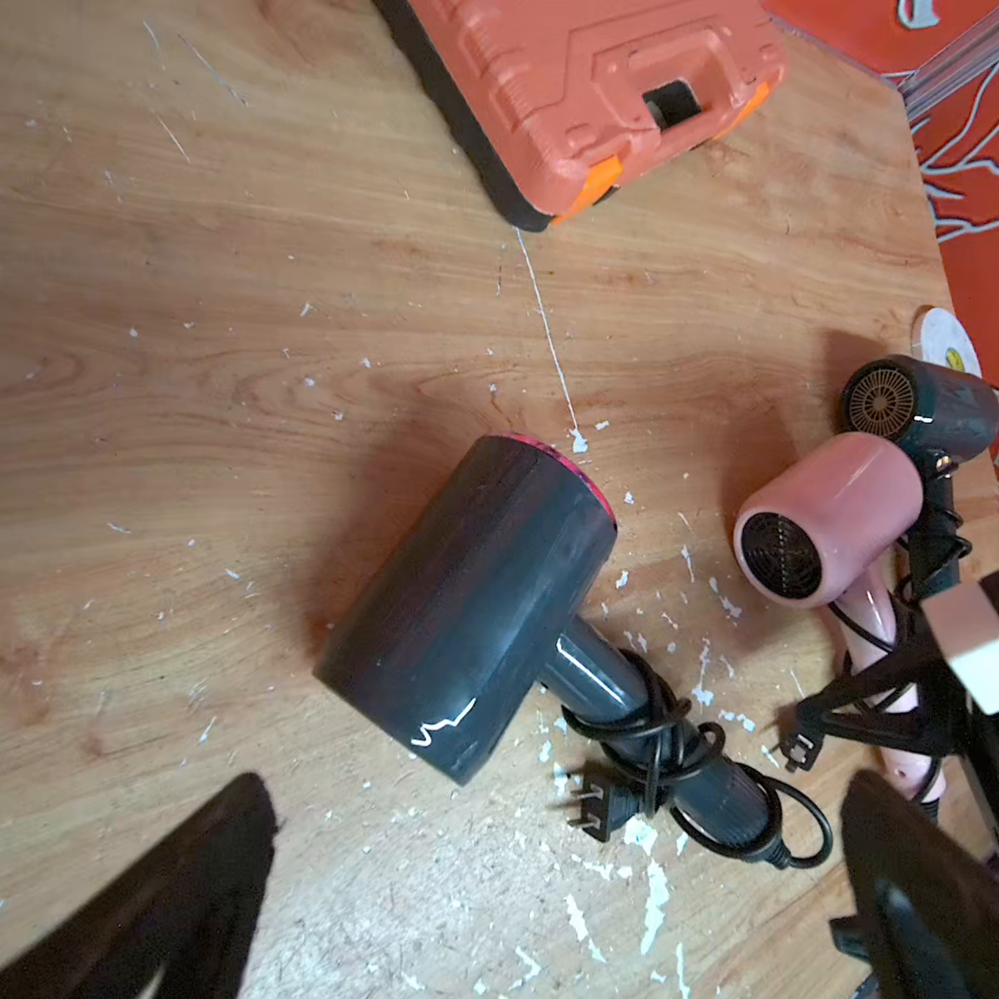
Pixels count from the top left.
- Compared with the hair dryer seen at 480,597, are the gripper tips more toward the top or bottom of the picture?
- bottom
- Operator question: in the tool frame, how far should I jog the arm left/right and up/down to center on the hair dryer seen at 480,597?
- 25 millimetres to the left; 35 millimetres down
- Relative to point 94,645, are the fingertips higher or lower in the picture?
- lower
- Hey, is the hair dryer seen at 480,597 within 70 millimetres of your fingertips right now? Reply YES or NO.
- NO
